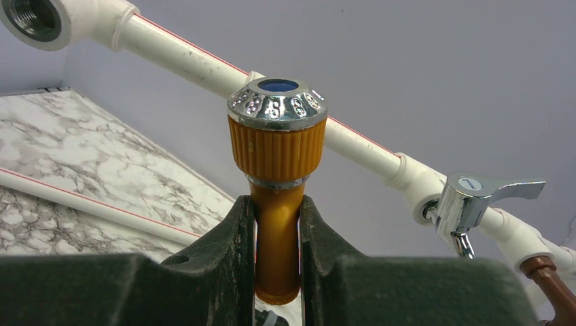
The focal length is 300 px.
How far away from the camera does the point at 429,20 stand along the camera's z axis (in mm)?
518

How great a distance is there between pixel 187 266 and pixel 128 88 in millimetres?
801

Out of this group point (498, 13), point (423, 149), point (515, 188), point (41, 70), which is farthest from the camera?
point (41, 70)

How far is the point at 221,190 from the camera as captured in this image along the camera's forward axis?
75.7 centimetres

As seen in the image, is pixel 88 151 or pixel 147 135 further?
pixel 147 135

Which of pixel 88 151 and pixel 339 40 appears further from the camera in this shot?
pixel 88 151

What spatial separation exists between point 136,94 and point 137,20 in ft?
2.048

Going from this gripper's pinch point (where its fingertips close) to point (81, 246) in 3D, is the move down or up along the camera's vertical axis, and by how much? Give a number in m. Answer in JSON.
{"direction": "down", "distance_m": 0.108}

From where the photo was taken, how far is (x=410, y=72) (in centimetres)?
55.5

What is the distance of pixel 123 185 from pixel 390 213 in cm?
57.0

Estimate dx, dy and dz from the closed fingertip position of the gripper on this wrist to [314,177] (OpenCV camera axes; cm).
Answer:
(6.3, 1.1, 53.2)

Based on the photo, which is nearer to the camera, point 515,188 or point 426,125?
point 515,188

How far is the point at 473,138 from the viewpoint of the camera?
56.5 centimetres

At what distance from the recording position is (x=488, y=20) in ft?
1.626

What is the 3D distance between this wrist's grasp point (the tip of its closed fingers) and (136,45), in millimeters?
144

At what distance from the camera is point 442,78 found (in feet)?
1.786

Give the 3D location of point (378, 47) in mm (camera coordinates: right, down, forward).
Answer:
(168, -221, 555)

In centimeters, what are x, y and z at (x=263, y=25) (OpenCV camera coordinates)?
(-5.3, -28.4, 59.8)

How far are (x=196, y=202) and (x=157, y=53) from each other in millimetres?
511

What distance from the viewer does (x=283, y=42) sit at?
599 mm

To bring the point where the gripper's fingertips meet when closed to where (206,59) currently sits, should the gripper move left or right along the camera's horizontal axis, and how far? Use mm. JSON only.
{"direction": "left", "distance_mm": 54}

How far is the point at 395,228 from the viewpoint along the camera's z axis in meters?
0.670

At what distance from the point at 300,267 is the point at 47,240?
0.482 meters

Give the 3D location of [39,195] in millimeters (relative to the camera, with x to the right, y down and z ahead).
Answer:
(-406, 51, 472)

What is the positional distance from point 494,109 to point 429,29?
0.191 metres

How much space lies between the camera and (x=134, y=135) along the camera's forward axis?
74.2 cm

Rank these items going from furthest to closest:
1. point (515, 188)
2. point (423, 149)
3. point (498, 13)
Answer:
point (423, 149)
point (498, 13)
point (515, 188)
